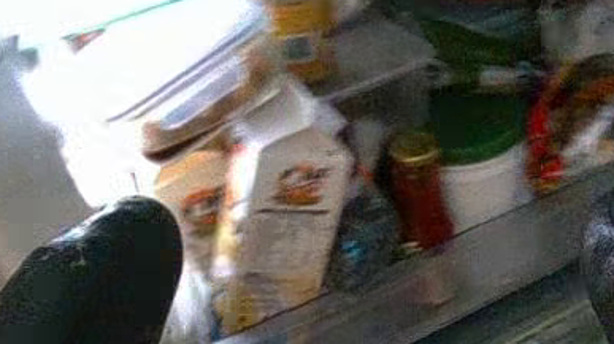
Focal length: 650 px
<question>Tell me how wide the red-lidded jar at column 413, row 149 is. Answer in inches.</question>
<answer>Roughly 1.4 inches.</answer>
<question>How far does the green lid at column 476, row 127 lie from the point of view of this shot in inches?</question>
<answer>Roughly 20.3 inches.</answer>
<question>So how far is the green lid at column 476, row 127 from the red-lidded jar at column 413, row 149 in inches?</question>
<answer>Roughly 2.5 inches.</answer>
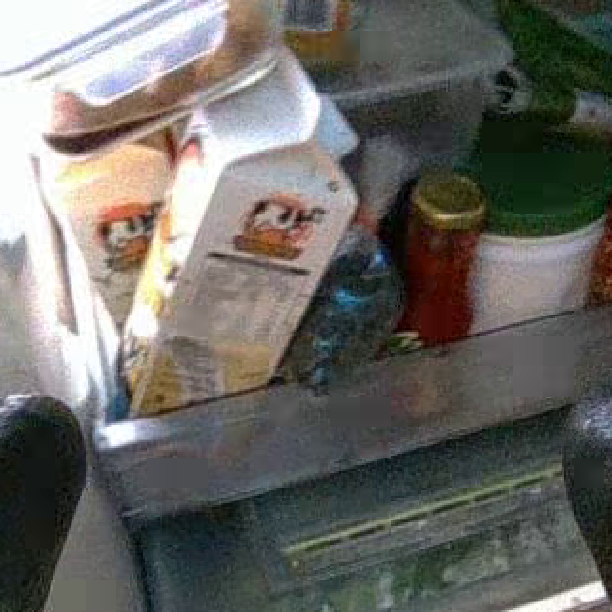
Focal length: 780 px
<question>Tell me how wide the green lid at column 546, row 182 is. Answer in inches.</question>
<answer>Roughly 3.1 inches.</answer>
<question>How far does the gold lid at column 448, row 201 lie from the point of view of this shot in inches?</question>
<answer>Roughly 15.3 inches.</answer>
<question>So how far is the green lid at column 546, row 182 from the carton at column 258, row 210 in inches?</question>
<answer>Roughly 6.8 inches.</answer>
